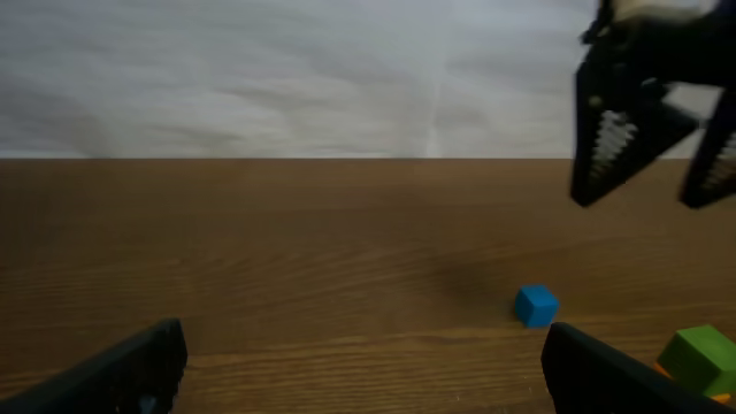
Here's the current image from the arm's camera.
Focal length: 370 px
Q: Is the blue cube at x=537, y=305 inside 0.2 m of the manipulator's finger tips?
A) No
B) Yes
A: A) No
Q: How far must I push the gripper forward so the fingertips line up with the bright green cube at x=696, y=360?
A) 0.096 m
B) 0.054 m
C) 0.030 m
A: A) 0.096 m
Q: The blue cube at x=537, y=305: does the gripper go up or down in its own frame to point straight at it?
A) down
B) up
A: A) down
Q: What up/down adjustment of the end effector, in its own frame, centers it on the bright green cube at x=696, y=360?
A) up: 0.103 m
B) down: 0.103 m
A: B) down: 0.103 m
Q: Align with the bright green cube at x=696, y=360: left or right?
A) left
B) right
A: B) right
